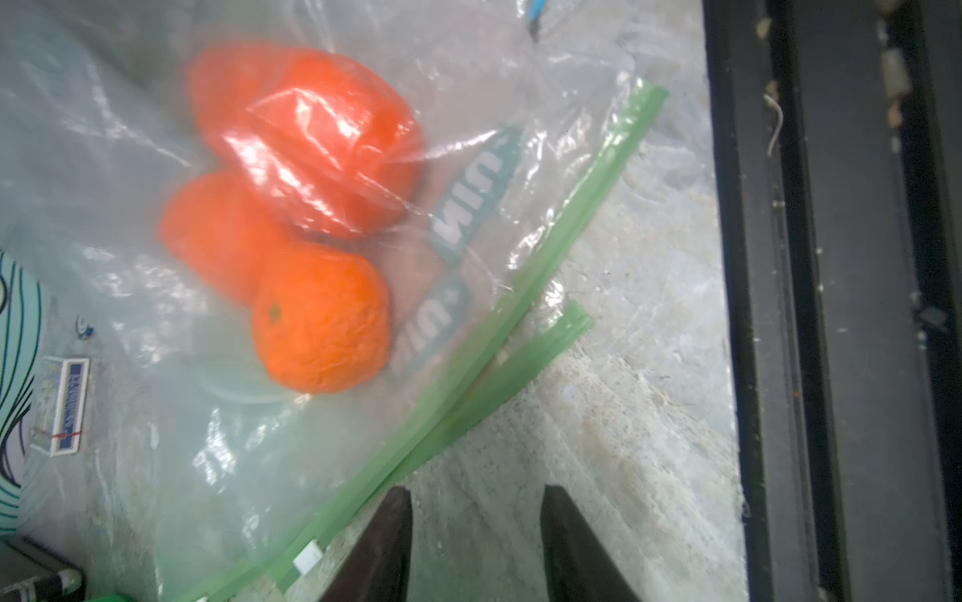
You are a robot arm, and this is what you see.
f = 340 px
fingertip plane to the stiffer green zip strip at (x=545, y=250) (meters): 0.080
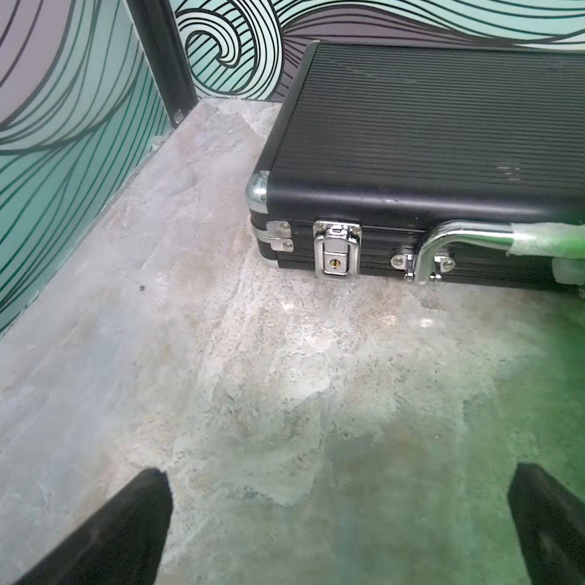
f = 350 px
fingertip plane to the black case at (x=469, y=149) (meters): 0.150
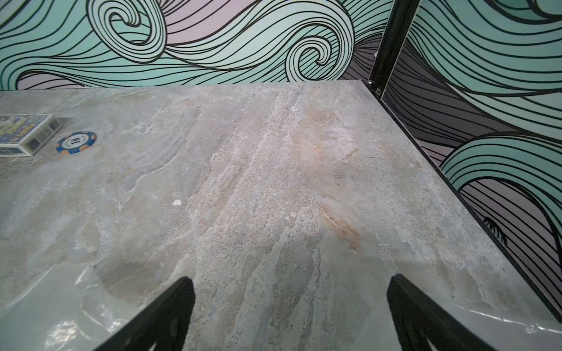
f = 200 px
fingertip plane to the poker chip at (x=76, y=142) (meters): 0.173
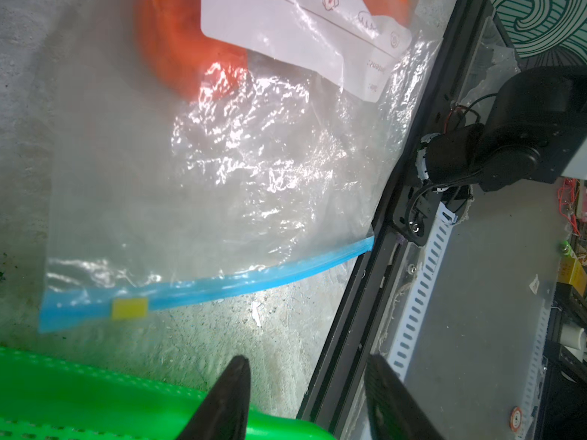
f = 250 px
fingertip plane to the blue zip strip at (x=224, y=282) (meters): 0.104
